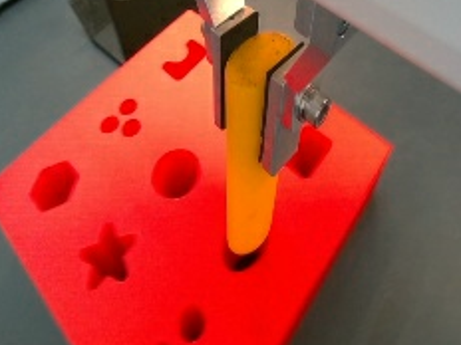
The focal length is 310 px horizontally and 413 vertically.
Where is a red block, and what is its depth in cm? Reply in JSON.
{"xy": [116, 217], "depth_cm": 22.3}
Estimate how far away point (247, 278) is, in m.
0.20
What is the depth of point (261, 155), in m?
0.14
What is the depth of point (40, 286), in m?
0.20
